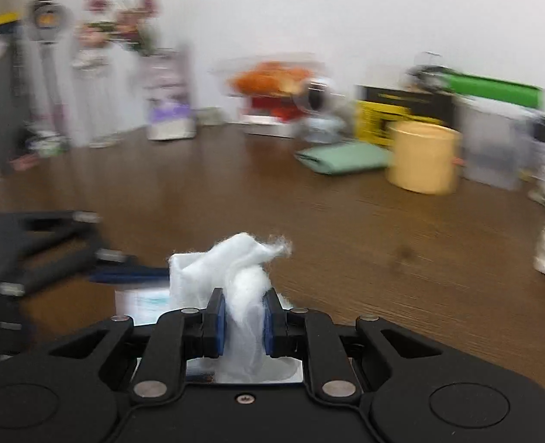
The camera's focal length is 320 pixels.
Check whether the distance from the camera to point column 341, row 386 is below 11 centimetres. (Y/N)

Y

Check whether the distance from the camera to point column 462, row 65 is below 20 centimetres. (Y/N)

N

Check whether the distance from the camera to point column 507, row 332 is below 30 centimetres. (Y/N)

Y

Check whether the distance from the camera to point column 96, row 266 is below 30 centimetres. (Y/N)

Y

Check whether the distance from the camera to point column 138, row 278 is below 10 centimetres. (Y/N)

N

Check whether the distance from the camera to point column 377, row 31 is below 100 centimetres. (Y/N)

Y

